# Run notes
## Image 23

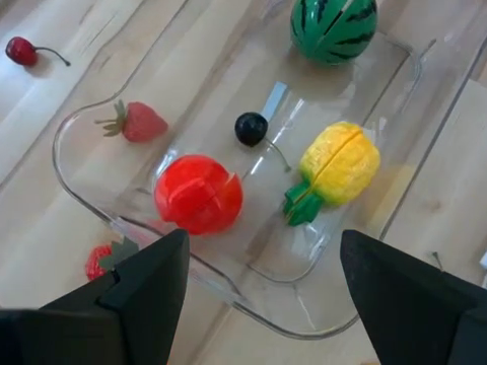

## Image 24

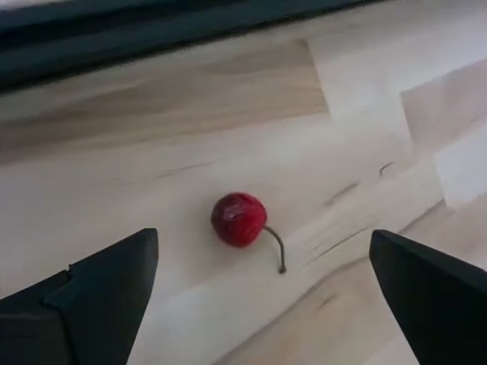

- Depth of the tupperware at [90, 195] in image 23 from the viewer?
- 26.5 centimeters.
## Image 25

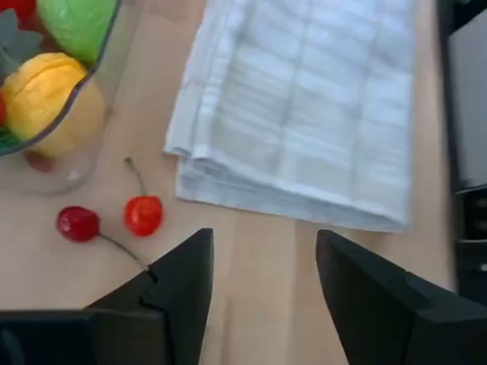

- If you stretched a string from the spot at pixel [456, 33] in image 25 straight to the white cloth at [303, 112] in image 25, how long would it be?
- 21.7 centimeters.
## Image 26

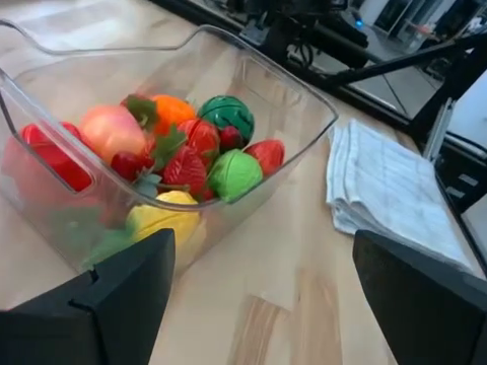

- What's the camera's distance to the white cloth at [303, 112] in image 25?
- 24.8 centimeters.
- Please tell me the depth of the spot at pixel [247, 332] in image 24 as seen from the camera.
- 15.4 centimeters.
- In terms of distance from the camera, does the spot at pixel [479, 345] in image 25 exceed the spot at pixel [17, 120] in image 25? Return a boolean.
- False
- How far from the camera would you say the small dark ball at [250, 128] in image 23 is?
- 25.0 centimeters.
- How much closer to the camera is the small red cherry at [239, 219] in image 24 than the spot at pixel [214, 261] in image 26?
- 9.0 centimeters.
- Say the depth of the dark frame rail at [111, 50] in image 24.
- 12.1 centimeters.
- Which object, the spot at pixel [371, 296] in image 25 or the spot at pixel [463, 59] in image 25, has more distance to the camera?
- The spot at pixel [463, 59] in image 25.
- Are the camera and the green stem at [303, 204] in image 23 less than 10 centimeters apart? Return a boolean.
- False
